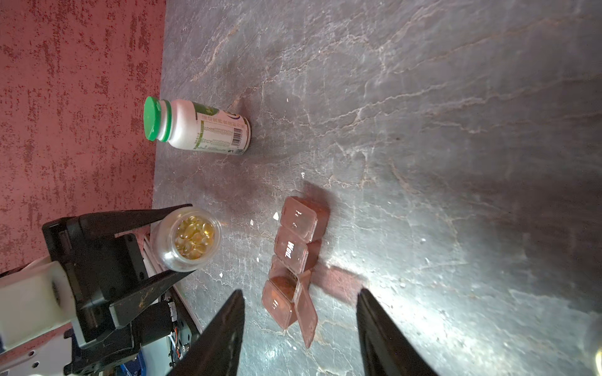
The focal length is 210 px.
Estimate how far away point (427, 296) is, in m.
0.140
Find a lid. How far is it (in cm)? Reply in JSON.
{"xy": [304, 304], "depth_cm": 17.2}
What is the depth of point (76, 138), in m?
0.509
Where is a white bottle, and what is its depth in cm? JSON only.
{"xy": [193, 126], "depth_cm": 22.1}
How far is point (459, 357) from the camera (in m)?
0.128
